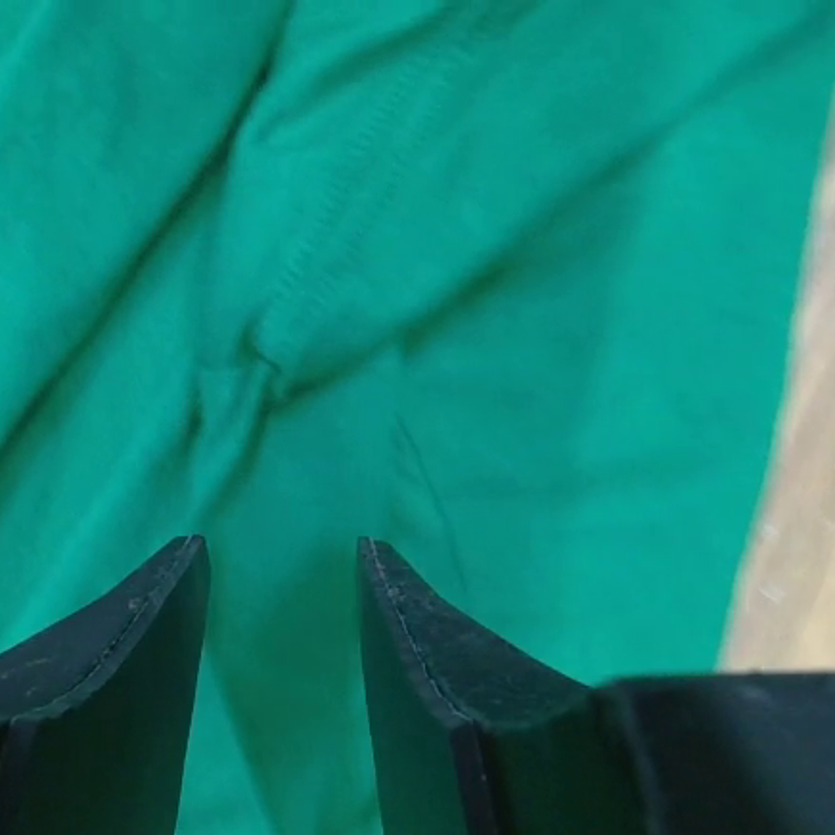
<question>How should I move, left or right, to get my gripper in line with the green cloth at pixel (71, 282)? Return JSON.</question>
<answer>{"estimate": "left"}</answer>
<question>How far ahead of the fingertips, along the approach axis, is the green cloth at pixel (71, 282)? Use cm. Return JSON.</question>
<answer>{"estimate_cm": 5.1}</answer>
